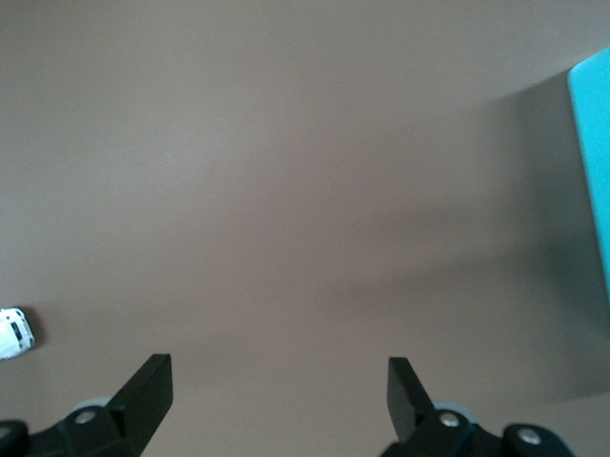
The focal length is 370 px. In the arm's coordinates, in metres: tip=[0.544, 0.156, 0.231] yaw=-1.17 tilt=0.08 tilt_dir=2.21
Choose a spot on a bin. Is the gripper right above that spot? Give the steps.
Bin: at (593, 161)
Where the gripper would land: (312, 256)
Error right in the picture ≈ 0.268 m
Error up in the picture ≈ 0.096 m
Picture right, in the arm's axes = (cos(yaw), sin(yaw)) = (cos(-1.17), sin(-1.17)) = (0.390, -0.921)
Picture up, in the arm's axes = (-sin(yaw), cos(yaw)) = (0.921, 0.390)
Move = error right × picture right + error up × picture up = 0.268 × (0.390, -0.921) + 0.096 × (0.921, 0.390) = (0.193, -0.209) m
Goal = tip + move = (0.544, 0.156) + (0.193, -0.209) = (0.737, -0.053) m
Distance to move = √(0.193² + (-0.209)²) = 0.284 m
Lined up (within 0.02 m)? 0.284 ≥ 0.02, so no
